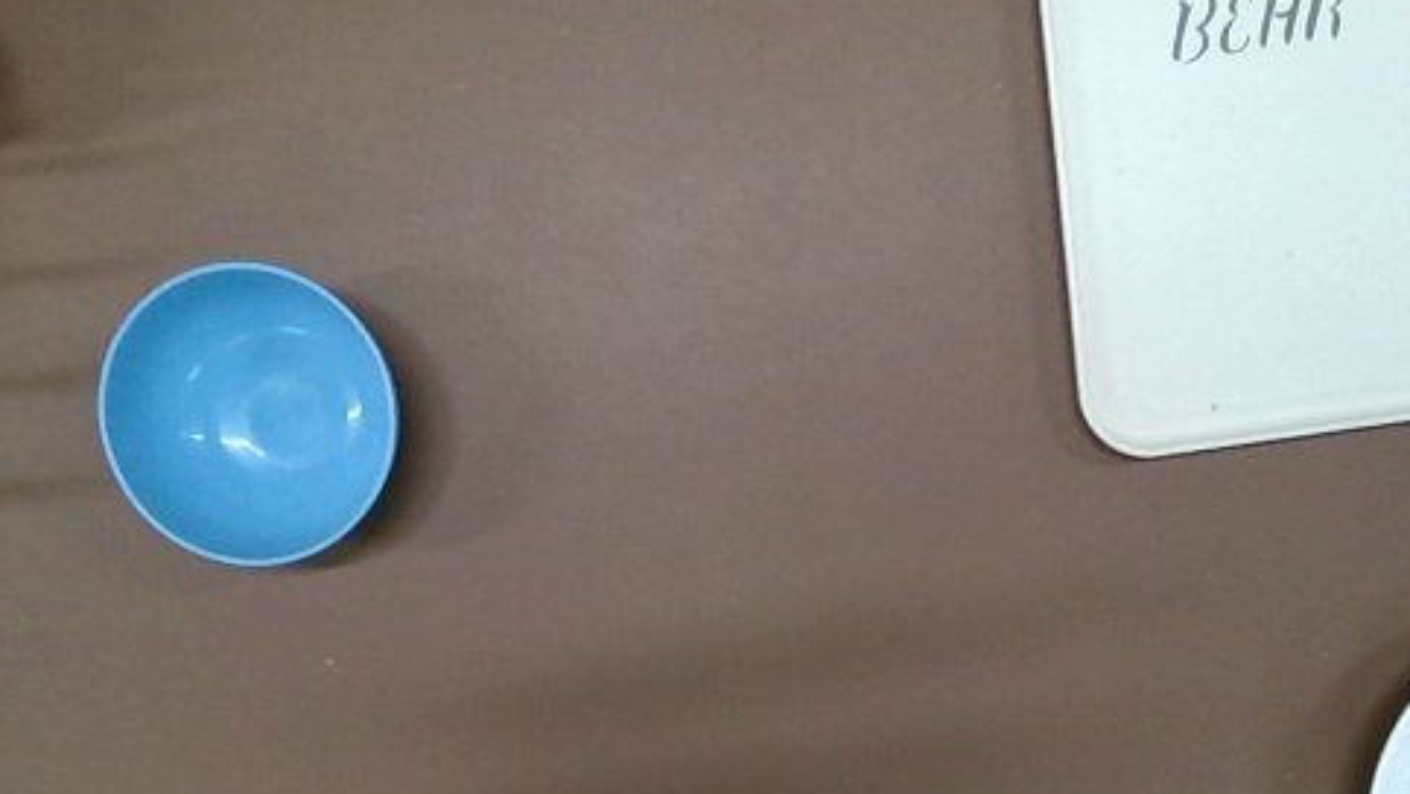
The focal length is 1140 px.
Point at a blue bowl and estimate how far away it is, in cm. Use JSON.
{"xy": [252, 413], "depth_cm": 55.1}
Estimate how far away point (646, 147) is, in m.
0.532
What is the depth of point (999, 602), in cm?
55.7
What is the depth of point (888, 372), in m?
0.543
